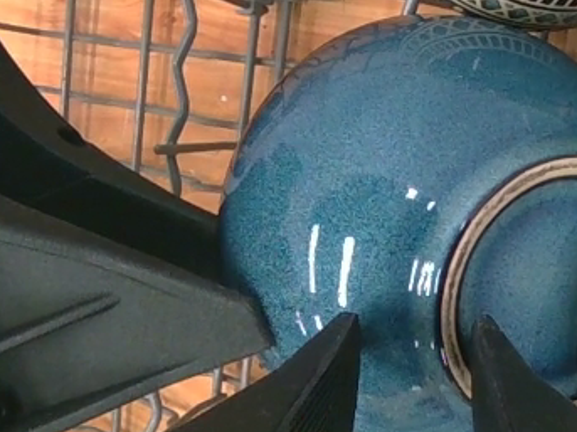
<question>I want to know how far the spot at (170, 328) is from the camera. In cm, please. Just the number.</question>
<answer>17.0</answer>
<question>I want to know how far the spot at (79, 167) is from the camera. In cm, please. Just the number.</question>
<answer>20.1</answer>
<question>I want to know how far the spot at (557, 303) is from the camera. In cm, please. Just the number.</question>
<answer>14.8</answer>
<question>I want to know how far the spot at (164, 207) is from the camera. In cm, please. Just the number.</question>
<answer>19.8</answer>
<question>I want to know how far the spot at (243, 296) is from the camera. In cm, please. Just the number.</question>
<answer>16.9</answer>
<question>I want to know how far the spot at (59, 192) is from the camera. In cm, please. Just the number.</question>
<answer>20.1</answer>
